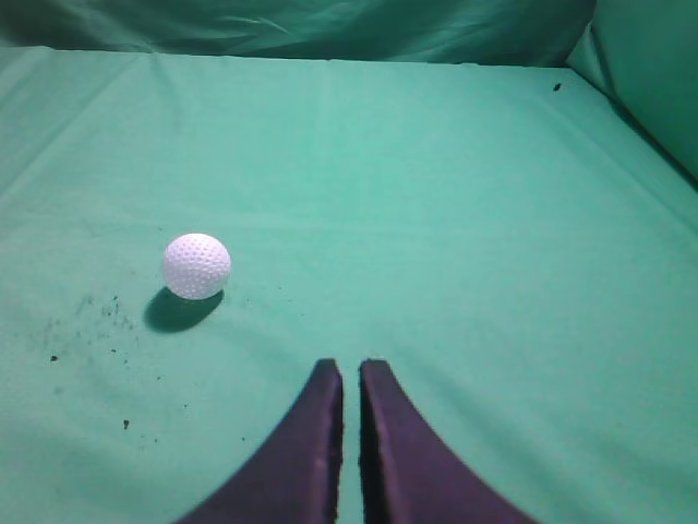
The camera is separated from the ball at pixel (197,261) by 0.308 m.
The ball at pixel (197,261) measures 0.037 m across.
